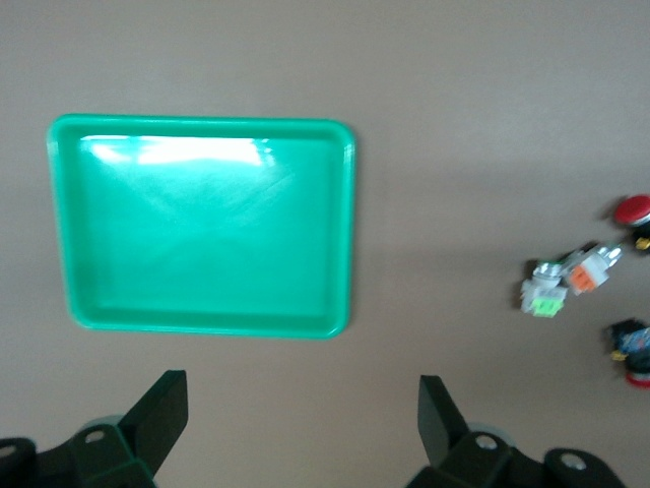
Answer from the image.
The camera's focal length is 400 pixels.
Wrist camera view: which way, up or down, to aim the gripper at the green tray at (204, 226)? up
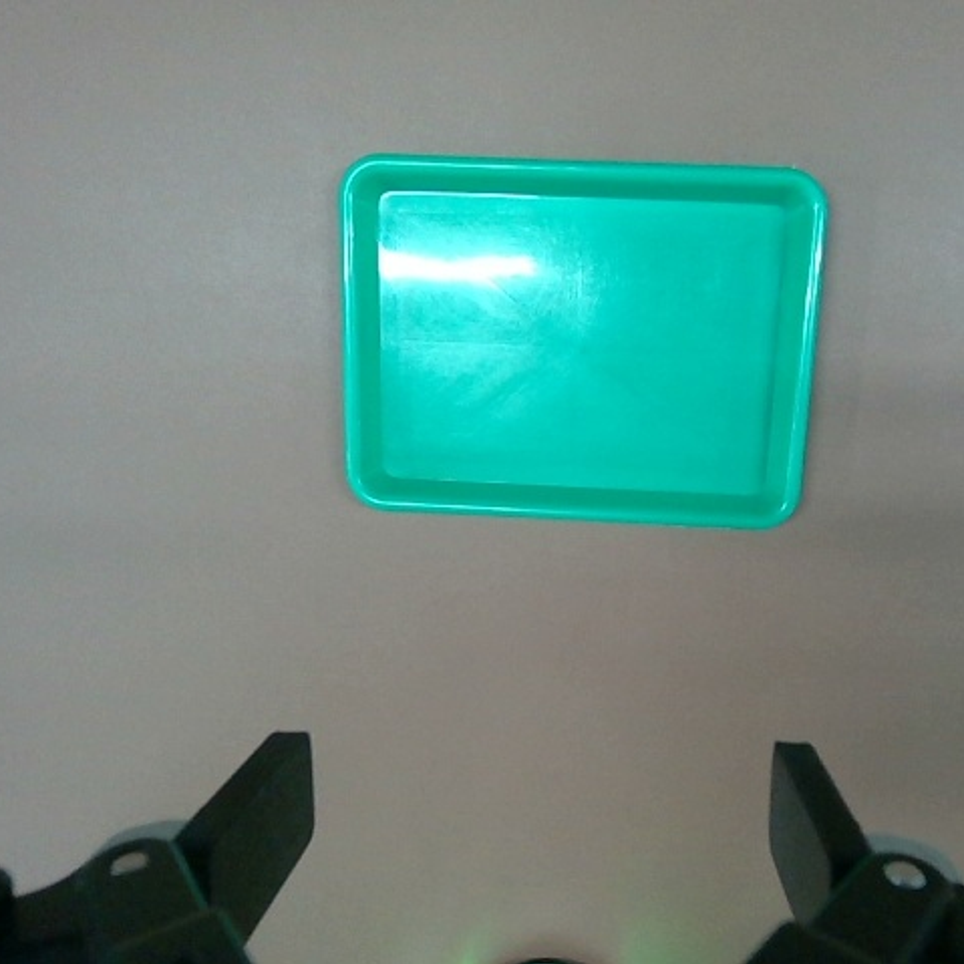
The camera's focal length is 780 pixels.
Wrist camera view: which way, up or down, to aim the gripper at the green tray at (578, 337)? up
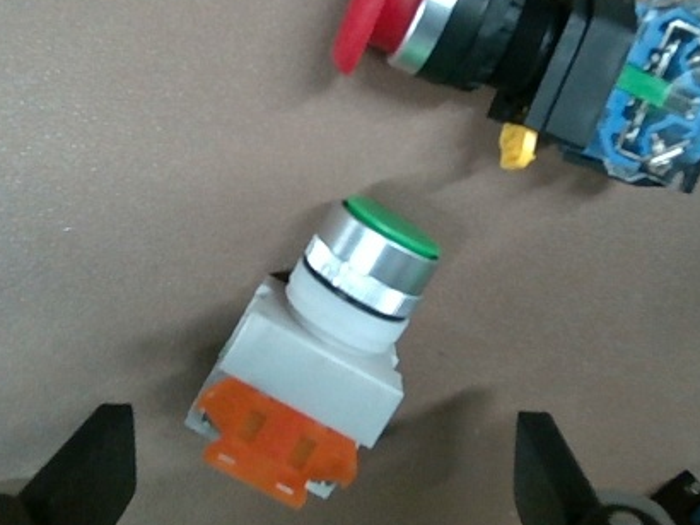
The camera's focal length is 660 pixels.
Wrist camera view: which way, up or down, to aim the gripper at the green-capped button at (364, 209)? up
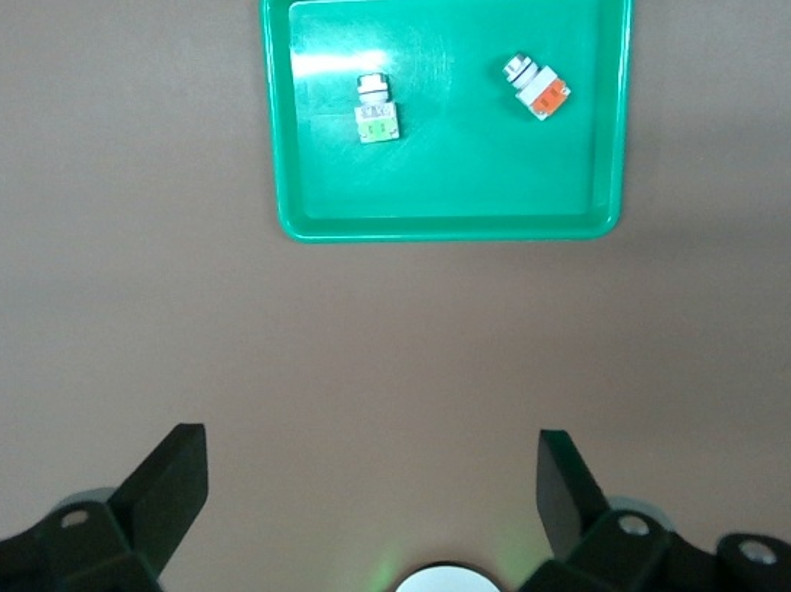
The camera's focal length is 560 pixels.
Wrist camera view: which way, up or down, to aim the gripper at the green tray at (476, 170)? up
